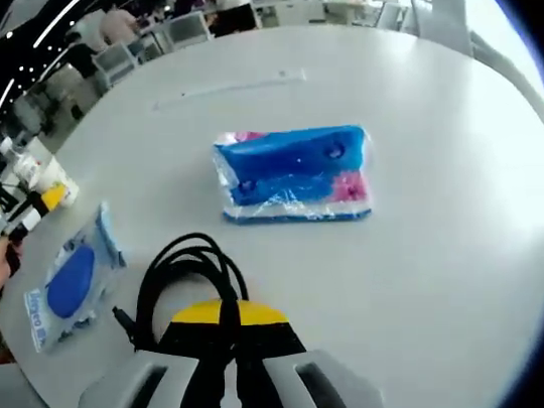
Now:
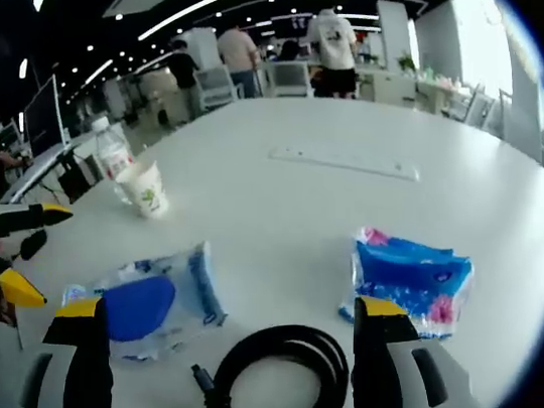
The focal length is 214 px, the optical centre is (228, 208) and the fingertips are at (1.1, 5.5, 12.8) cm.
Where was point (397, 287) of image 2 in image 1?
[280, 178]
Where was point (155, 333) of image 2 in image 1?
[88, 296]
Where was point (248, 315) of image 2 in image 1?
[147, 245]
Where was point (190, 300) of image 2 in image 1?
[102, 254]
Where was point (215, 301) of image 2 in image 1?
[112, 245]
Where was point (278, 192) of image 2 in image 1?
[163, 136]
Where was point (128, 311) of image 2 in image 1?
[67, 288]
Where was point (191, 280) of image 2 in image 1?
[100, 237]
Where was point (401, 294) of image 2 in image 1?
[287, 181]
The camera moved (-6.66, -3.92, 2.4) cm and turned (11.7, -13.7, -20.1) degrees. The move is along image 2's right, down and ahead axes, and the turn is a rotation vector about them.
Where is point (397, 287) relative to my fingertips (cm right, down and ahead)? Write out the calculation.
Match in image 1: (280, 178)
Lens distortion: too large to triangulate
Depth by eye: about 14.2 cm
Right of the camera: about 15.6 cm
Down from the camera: about 7.3 cm
Offset = (right, down, depth) - fingertips = (15.6, 7.3, 14.2) - (1.1, 5.5, 12.8) = (14.5, 1.8, 1.4) cm
Between the fingers? no
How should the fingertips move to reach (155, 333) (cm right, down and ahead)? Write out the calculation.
Match in image 1: (88, 296)
Lens distortion: too large to triangulate
Depth by eye: about 16.9 cm
Right of the camera: about -6.9 cm
Down from the camera: about 11.9 cm
Offset = (right, down, depth) - fingertips = (-6.9, 11.9, 16.9) - (1.1, 5.5, 12.8) = (-8.0, 6.4, 4.1) cm
Between the fingers? no
